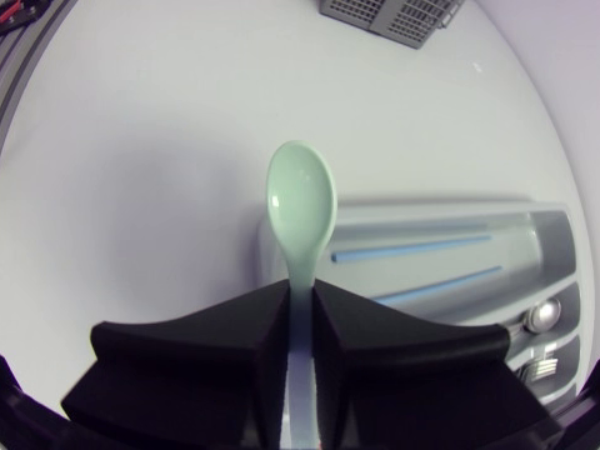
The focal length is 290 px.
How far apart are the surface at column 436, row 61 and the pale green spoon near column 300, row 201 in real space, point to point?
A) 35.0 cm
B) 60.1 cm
A) 35.0 cm
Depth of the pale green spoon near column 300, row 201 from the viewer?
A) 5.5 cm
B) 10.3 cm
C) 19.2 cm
B) 10.3 cm
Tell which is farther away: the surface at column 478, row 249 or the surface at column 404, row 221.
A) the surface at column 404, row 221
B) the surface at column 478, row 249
B) the surface at column 478, row 249
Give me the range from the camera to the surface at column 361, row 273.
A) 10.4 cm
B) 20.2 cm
B) 20.2 cm
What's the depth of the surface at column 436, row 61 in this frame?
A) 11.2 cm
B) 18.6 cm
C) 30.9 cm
C) 30.9 cm
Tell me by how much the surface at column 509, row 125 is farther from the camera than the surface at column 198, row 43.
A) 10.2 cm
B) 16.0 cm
A) 10.2 cm
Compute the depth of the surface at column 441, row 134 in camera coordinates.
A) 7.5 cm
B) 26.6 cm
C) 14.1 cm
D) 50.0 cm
B) 26.6 cm
